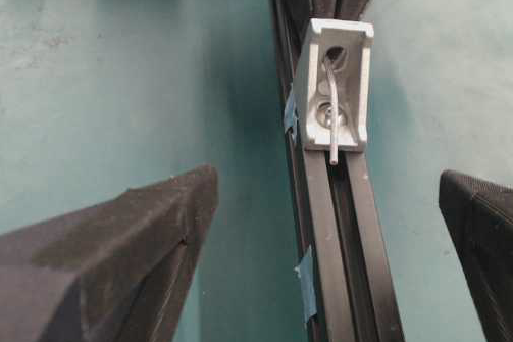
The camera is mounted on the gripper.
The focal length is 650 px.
length of the small white bracket (centimetres) = 3.7
the small white bracket grasp width (centimetres) = 2.2
